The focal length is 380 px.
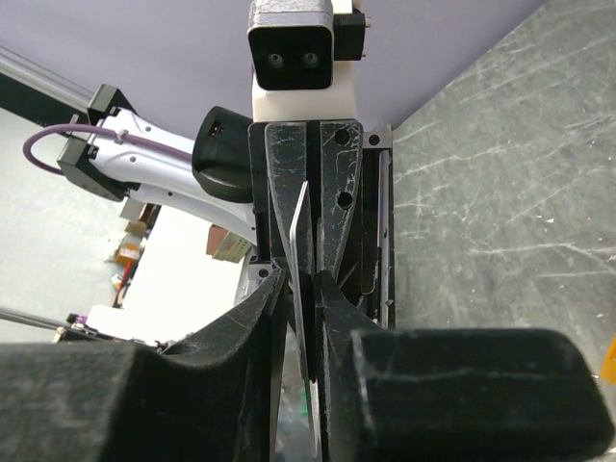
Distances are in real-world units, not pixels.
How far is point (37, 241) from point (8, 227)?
0.189 meters

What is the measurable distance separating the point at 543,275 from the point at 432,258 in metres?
0.143

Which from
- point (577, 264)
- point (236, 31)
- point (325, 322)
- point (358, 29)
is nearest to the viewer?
point (325, 322)

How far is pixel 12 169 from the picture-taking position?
103.89 inches

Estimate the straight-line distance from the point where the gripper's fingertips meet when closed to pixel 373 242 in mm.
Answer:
55

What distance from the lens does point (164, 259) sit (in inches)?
64.83

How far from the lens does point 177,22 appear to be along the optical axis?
1.959ft

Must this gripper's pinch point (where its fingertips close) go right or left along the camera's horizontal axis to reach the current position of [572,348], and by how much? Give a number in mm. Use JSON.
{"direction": "right", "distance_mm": 26}

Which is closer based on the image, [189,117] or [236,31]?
[236,31]

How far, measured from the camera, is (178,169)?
1.291ft

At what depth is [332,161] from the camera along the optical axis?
0.191 meters

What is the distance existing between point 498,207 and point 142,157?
0.387 metres

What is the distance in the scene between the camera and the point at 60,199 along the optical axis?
9.007 feet

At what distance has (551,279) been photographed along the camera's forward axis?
1.106ft

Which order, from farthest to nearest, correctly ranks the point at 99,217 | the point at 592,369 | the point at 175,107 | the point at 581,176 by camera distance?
the point at 99,217, the point at 175,107, the point at 581,176, the point at 592,369

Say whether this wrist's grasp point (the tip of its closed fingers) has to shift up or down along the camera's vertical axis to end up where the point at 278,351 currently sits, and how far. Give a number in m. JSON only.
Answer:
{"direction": "down", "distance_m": 0.020}

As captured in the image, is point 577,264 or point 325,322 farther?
point 577,264

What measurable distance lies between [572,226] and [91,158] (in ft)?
1.549

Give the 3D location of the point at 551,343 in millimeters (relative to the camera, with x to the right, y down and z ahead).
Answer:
(21, 10, 34)

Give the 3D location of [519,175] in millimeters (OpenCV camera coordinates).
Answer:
(224, -58, 413)

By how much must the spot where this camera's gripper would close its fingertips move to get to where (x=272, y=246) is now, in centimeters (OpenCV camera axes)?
(-1.8, -0.7, 4.3)

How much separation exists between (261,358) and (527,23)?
59.3cm

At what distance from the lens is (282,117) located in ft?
0.699

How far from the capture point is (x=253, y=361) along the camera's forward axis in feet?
0.231

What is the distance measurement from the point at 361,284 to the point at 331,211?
0.128 feet

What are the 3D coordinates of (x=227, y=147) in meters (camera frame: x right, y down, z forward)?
(-0.068, -0.063, 0.295)

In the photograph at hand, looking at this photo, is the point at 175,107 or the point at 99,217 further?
the point at 99,217
